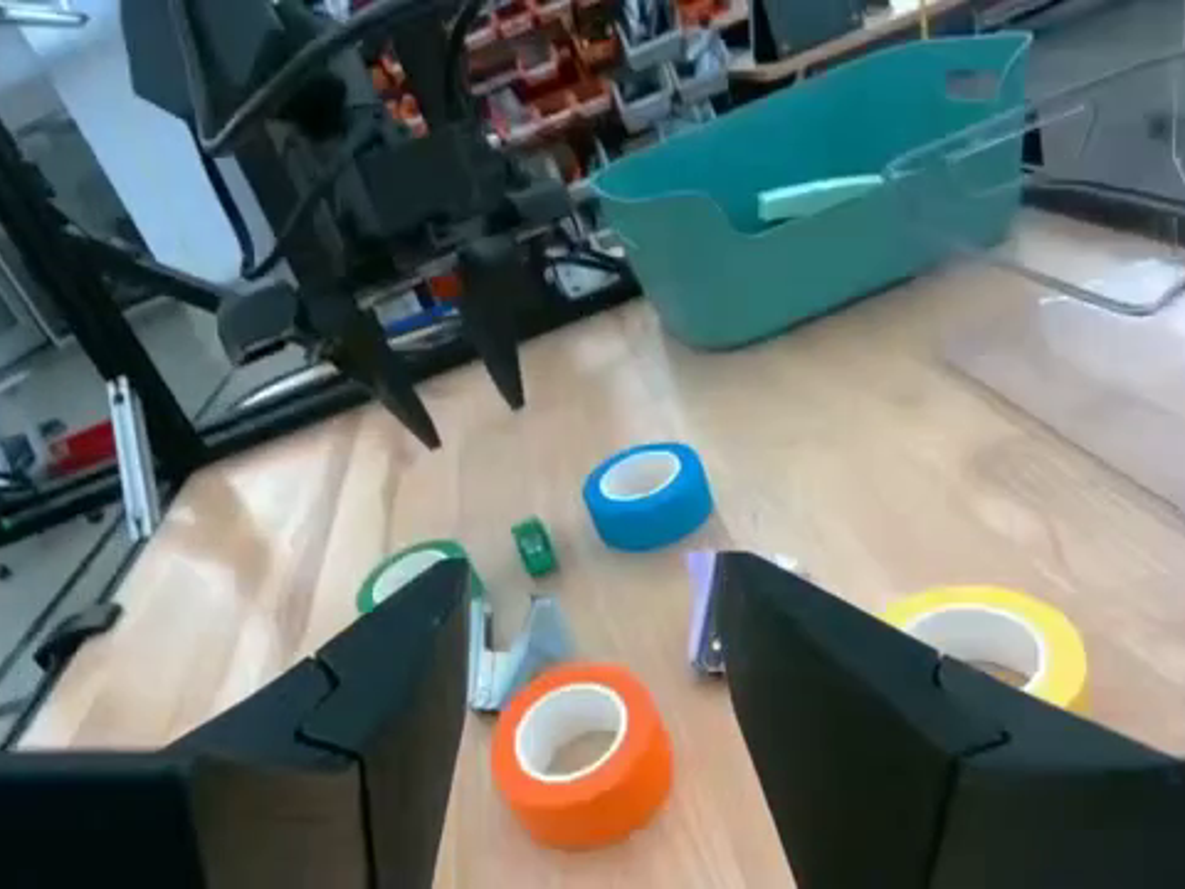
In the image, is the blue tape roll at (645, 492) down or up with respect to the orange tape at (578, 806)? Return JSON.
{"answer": "up"}
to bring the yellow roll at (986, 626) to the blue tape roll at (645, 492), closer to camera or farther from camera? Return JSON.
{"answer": "farther"}
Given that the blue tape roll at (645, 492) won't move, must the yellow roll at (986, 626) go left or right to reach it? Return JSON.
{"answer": "left"}
